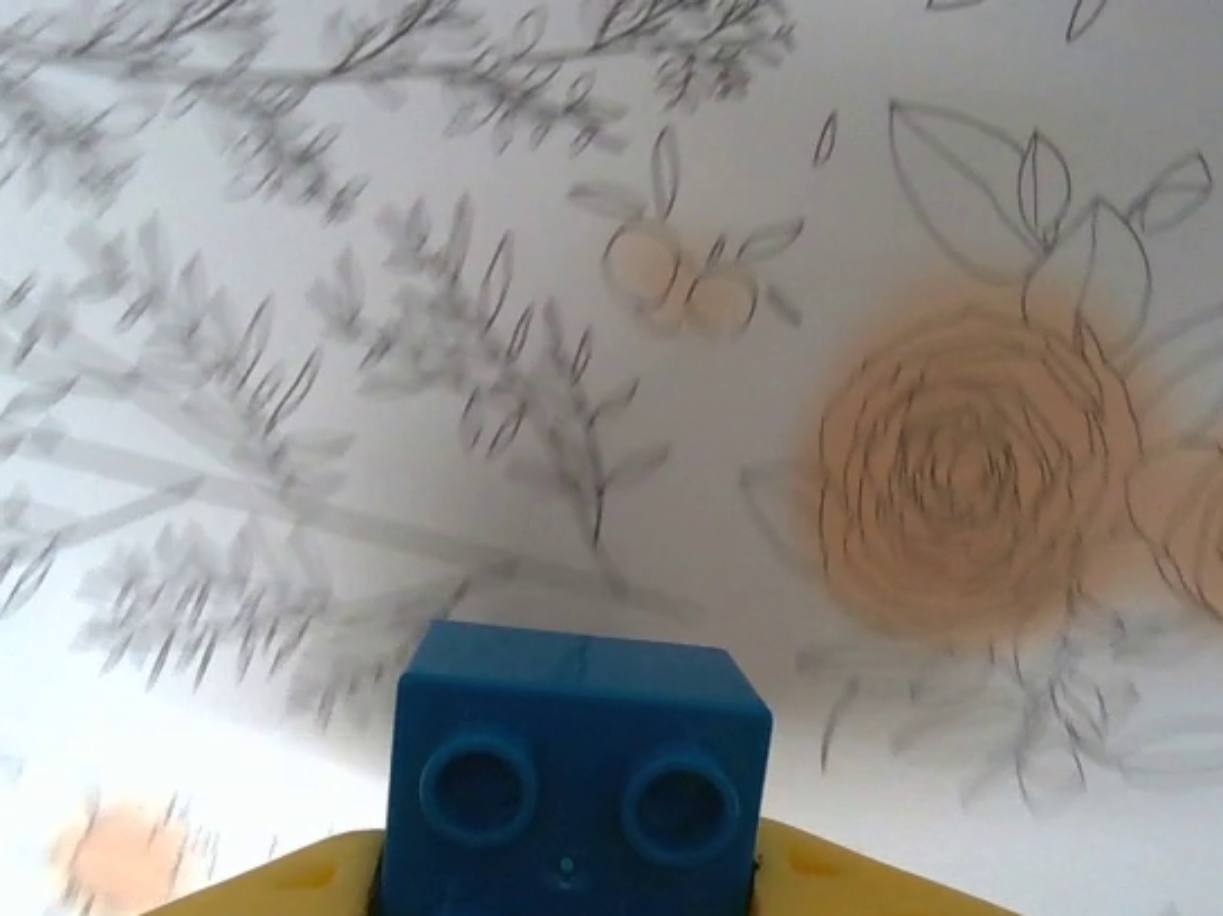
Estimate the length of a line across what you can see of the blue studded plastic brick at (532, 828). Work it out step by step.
Physical size ≈ 3.2 cm
Edges: (389, 814), (753, 852)
Apparent size = √((753 − 389)² + (852 − 814)²) = 366 px
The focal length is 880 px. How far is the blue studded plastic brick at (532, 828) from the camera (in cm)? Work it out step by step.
Depth = focal length × physical size / apparent size = 880 × 3.2 / 366 = 7.7 cm
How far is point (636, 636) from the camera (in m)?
0.11
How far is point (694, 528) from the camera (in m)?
0.11
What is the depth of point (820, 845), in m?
0.08
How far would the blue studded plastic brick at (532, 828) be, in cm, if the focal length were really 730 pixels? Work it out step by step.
Depth = focal length × physical size / apparent size = 730 × 3.2 / 366 = 6.4 cm
